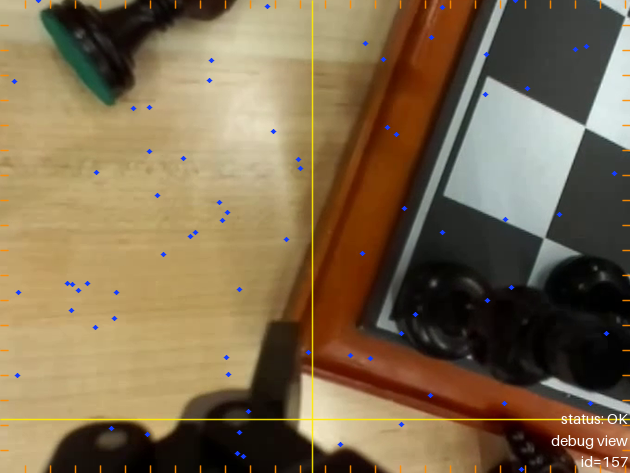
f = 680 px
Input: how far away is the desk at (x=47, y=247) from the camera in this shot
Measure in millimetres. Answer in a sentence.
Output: The camera is separated from the desk at (x=47, y=247) by 203 millimetres.
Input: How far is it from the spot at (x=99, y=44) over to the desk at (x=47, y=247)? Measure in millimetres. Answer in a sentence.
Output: Between the spot at (x=99, y=44) and the desk at (x=47, y=247), the distance is 61 millimetres.
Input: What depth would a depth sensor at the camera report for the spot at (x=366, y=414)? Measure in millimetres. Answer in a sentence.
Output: The spot at (x=366, y=414) sits 226 millimetres from the camera.
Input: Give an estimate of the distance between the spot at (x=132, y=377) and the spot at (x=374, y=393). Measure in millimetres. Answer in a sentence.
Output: The distance of the spot at (x=132, y=377) from the spot at (x=374, y=393) is about 75 millimetres.
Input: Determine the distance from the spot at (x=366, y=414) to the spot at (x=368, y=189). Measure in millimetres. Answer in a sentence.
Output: The spot at (x=366, y=414) and the spot at (x=368, y=189) are 77 millimetres apart.
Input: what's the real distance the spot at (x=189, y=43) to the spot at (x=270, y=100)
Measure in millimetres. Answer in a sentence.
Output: The vector from the spot at (x=189, y=43) to the spot at (x=270, y=100) has a length of 28 millimetres.
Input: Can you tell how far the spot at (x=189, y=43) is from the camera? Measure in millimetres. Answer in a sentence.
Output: Looking through the camera, the spot at (x=189, y=43) is about 209 millimetres away.
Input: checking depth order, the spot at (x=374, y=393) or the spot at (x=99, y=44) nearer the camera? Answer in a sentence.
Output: Looking at the spot at (x=374, y=393) and the spot at (x=99, y=44), what sits nearer the lens is the spot at (x=99, y=44).
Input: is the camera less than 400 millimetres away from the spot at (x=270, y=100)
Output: Yes.
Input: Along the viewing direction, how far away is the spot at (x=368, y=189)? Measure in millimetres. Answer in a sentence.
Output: From the viewpoint of this photo, the spot at (x=368, y=189) is 205 millimetres away.
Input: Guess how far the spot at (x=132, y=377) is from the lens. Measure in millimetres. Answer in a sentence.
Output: From the lens, the spot at (x=132, y=377) is about 210 millimetres away.
